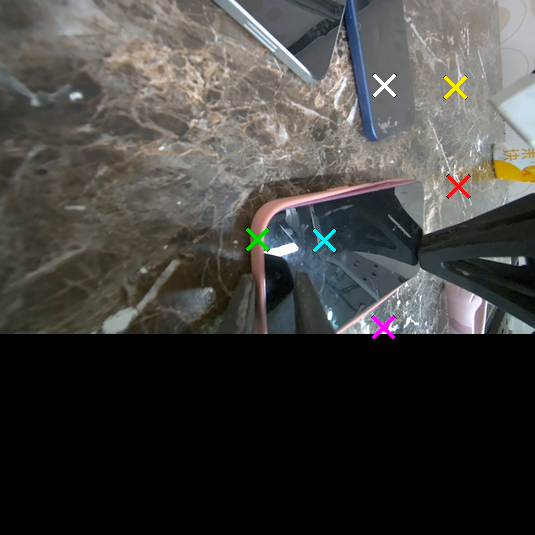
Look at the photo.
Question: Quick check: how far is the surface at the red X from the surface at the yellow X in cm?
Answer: about 11.8 centimeters

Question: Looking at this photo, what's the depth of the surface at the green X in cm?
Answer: about 9.0 centimeters

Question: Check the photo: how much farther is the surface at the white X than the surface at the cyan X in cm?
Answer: about 4.4 centimeters

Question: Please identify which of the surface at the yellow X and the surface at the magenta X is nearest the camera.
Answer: the surface at the magenta X

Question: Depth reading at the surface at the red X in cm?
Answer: about 26.3 centimeters

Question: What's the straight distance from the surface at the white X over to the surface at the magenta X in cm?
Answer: about 17.2 centimeters

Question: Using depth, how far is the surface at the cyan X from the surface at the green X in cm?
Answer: about 3.9 centimeters

